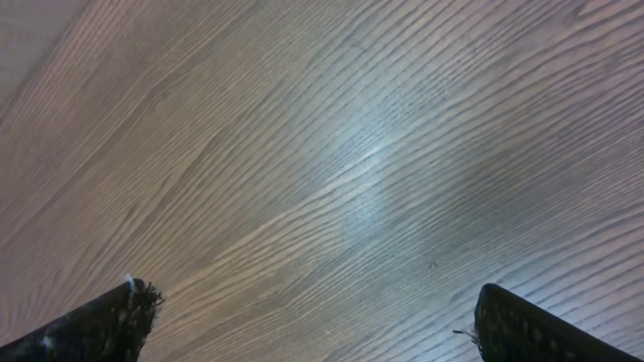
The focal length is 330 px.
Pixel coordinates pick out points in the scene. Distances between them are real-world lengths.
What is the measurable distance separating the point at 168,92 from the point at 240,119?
0.107m

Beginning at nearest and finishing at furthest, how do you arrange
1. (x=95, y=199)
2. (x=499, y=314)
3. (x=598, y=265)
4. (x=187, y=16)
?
1. (x=499, y=314)
2. (x=598, y=265)
3. (x=187, y=16)
4. (x=95, y=199)

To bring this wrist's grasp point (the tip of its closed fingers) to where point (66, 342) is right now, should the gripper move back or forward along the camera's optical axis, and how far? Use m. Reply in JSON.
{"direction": "back", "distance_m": 0.032}

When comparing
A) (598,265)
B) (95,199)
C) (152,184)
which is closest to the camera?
(598,265)

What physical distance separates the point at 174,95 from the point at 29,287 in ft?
1.338

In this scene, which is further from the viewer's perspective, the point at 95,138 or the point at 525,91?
the point at 95,138

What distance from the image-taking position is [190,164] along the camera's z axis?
1.315 feet

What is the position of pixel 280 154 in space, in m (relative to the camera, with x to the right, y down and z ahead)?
(-0.043, -0.028, 0.364)

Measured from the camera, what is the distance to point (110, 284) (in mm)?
459

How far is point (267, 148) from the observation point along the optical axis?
1.207 feet

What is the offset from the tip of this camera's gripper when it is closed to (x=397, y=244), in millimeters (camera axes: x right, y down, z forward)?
(81, 32, 239)

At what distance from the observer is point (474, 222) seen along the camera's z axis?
310 mm

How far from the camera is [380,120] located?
328 mm

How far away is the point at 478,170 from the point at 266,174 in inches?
8.65

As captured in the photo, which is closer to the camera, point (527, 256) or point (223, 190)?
point (527, 256)

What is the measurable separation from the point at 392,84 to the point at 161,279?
0.377 meters

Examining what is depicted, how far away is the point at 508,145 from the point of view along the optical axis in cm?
29.6

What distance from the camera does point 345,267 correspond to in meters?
0.353

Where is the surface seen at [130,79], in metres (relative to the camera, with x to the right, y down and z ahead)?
(-0.243, -0.128, 0.417)

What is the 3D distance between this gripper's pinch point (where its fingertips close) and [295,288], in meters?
0.294

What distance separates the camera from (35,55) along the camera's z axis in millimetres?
452

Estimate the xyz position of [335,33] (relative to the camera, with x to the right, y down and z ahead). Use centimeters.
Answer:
(1.7, -14.9, 33.3)

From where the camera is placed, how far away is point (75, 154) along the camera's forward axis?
457mm

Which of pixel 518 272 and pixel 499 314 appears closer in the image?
pixel 499 314

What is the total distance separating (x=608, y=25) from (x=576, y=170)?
120mm

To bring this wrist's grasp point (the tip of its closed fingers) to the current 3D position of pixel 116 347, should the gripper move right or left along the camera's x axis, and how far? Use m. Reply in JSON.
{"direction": "left", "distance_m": 0.048}

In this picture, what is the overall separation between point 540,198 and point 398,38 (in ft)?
0.650
